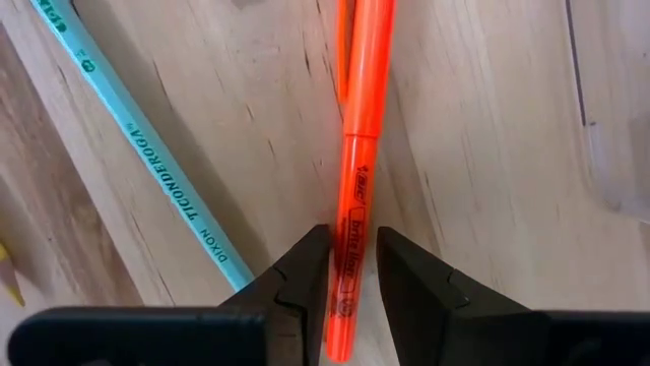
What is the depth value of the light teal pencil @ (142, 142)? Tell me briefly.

I'd say 9.0 centimetres.

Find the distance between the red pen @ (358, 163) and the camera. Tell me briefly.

The depth is 9.3 centimetres.

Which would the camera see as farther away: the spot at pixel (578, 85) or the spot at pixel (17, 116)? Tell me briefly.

Probably the spot at pixel (578, 85).

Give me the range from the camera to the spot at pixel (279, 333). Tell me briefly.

Roughly 3.9 centimetres.

